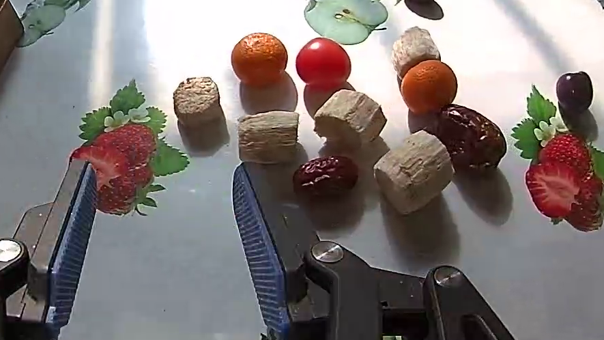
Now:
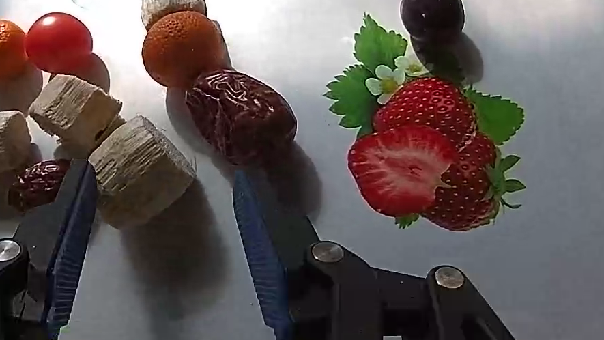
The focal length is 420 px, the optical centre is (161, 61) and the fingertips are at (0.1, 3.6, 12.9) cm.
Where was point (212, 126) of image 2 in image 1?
[458, 144]
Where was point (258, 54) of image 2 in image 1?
[468, 99]
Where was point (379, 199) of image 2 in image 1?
[542, 205]
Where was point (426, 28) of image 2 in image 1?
[571, 100]
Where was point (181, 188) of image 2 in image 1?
[443, 185]
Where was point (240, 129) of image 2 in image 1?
[480, 148]
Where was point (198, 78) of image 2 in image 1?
[449, 109]
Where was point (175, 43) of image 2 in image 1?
[437, 83]
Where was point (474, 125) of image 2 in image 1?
[592, 168]
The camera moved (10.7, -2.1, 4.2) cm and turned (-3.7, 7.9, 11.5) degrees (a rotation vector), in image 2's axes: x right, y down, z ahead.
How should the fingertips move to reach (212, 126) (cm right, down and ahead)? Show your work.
In image 1: (458, 144)
Lens distortion: too large to triangulate
Estimated depth ≈ 14.2 cm
Right of the camera = (x - centre x) * depth / focal length = (212 - 161) * 14.2 / 420 = 1.7 cm
Down from the camera = (y - centre y) * depth / focal length = (126 - 61) * 14.2 / 420 = 2.2 cm
Offset = (right, down, depth) - fingertips = (1.7, 2.2, 14.2) - (0.1, 3.6, 12.9) = (1.6, -1.4, 1.3) cm
Is that point where the fingertips would close? no
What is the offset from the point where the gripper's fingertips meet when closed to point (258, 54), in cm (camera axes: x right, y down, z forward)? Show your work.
In image 1: (468, 99)
Lens distortion: too large to triangulate
Estimated depth ≈ 17.2 cm
Right of the camera = (x - centre x) * depth / focal length = (258 - 161) * 17.2 / 420 = 4.0 cm
Down from the camera = (y - centre y) * depth / focal length = (54 - 61) * 17.2 / 420 = -0.3 cm
Offset = (right, down, depth) - fingertips = (4.0, -0.3, 17.2) - (0.1, 3.6, 12.9) = (3.9, -3.9, 4.3) cm
Is that point where the fingertips would close? no
